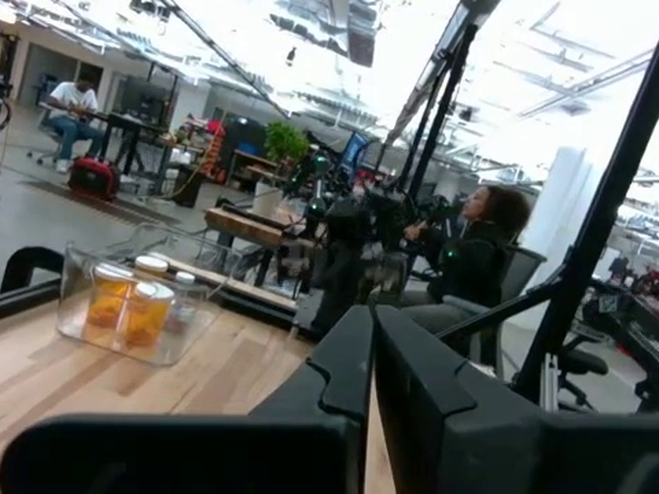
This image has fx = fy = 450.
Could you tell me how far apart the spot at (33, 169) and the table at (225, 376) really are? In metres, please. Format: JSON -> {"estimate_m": 5.75}
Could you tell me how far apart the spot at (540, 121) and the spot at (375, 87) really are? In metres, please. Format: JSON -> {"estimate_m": 1.87}
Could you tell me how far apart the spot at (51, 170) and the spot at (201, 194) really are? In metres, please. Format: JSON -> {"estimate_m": 1.73}
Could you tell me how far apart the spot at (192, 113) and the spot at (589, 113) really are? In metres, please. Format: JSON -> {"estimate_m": 4.48}
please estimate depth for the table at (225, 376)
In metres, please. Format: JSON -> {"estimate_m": 0.55}
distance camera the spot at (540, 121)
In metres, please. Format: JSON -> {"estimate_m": 4.85}
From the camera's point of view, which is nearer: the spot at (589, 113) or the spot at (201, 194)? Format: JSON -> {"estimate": "spot at (589, 113)"}
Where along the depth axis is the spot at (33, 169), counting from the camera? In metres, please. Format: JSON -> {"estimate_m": 5.15}
